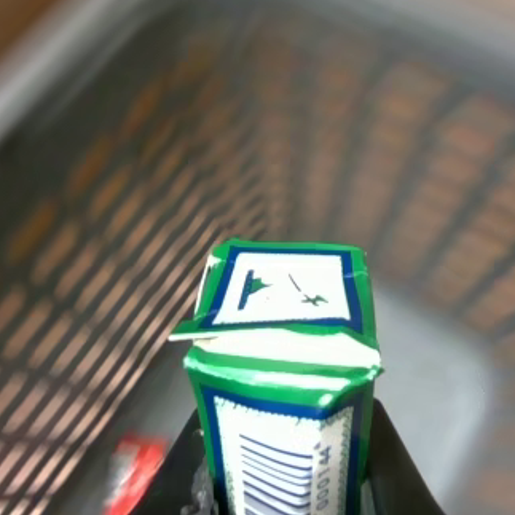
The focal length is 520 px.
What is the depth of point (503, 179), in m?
0.25
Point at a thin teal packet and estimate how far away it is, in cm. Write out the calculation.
Pixel: (281, 361)
Opposite edges: (194, 384), (372, 388)
Size in pixels = √((372 − 194)² + (388 − 384)²) = 178 px
Real size ≈ 2.2 cm
Distance from the camera = focal length × real size / size in pixels = 520 × 2.2 / 178 = 6.4 cm
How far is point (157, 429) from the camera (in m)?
0.37
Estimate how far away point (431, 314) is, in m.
0.39
